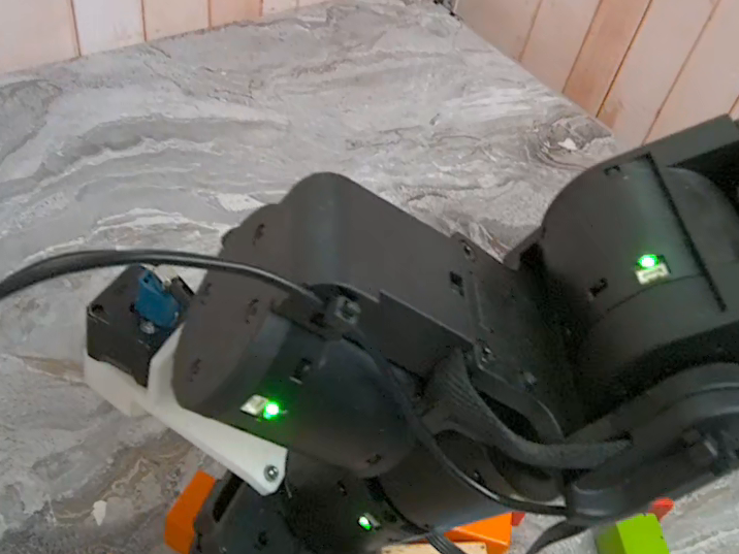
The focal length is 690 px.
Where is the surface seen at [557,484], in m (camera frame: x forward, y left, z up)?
(0.185, -0.052, -0.054)

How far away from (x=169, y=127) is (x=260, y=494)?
15.91 inches

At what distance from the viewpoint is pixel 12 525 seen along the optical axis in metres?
0.365

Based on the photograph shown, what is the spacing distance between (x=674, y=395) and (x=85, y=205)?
1.502 ft

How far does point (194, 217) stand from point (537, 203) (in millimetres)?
296

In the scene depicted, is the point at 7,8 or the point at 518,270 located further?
the point at 7,8

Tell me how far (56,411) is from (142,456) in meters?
0.057

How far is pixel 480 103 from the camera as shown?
71.4 centimetres

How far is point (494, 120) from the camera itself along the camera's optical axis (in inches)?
27.55

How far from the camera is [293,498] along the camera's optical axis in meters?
0.258

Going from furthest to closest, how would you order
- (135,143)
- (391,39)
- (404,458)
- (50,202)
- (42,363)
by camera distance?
(391,39) → (135,143) → (50,202) → (42,363) → (404,458)

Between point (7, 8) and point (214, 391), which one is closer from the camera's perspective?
point (214, 391)

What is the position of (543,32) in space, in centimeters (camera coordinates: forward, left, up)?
(84.6, -21.6, 28.0)

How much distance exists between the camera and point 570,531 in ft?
0.687

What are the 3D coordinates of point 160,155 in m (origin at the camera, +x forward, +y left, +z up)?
(0.571, 0.163, 0.089)

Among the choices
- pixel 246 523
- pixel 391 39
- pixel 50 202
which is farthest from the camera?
pixel 391 39

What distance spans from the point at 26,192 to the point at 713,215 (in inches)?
18.85

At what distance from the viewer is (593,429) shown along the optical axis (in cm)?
17.6

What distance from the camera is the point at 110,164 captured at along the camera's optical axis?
553mm

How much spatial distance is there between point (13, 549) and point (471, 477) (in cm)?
27.5

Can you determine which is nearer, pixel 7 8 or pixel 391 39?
pixel 7 8

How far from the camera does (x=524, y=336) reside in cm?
18.6

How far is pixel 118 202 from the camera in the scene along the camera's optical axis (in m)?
0.528
